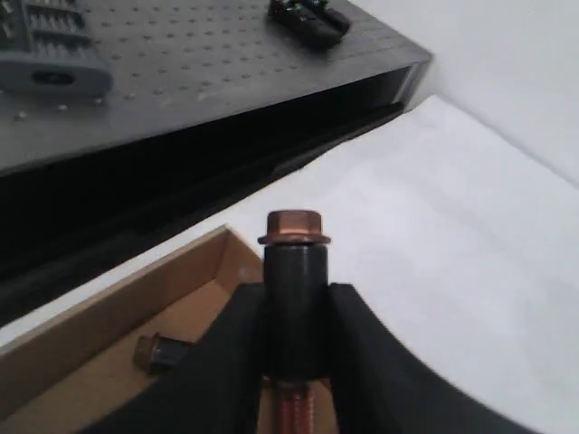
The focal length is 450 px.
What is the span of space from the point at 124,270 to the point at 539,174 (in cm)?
55.3

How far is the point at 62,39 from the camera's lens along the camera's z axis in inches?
10.92

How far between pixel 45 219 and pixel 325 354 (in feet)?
0.711

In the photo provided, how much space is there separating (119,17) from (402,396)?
39.0 cm

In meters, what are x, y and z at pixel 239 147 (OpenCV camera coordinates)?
(-0.043, -0.043, 0.382)

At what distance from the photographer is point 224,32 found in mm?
433

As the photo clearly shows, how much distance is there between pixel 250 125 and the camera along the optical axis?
369mm

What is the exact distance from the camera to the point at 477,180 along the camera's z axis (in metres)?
0.527

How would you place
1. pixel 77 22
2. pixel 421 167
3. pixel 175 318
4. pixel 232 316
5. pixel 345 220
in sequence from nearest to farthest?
pixel 232 316 < pixel 175 318 < pixel 77 22 < pixel 345 220 < pixel 421 167

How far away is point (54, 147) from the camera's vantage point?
245 millimetres

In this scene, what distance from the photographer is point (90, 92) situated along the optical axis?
28.9cm

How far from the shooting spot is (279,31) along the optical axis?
1.594 ft

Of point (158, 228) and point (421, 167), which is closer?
point (158, 228)

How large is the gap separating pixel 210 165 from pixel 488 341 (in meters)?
0.254

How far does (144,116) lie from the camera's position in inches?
11.59

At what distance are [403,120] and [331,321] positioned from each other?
50.1cm

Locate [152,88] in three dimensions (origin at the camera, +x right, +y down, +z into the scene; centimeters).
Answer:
(-9.8, -7.8, 32.1)

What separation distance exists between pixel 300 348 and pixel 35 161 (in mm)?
193

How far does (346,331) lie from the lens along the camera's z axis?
90mm

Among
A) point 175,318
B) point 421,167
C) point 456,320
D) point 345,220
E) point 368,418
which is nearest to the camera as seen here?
point 368,418

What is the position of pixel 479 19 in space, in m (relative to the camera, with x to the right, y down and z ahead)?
(0.258, -0.242, 0.613)

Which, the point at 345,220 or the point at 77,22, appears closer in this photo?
the point at 77,22

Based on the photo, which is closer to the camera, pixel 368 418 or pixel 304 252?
pixel 368 418
